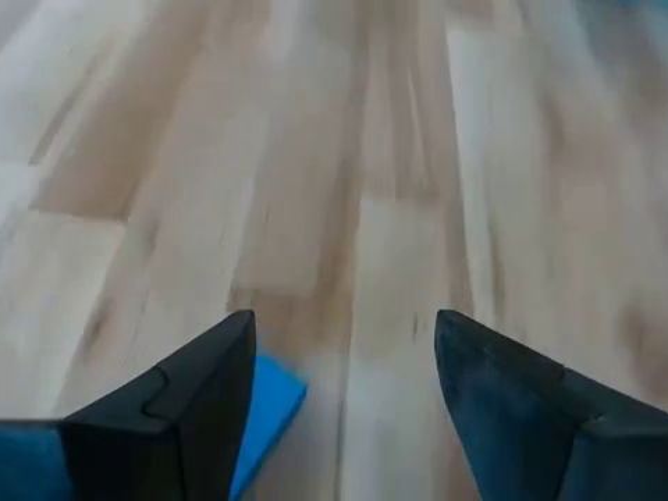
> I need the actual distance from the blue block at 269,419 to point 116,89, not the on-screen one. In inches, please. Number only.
7
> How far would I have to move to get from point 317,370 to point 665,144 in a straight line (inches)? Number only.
9
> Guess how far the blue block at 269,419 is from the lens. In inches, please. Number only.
5
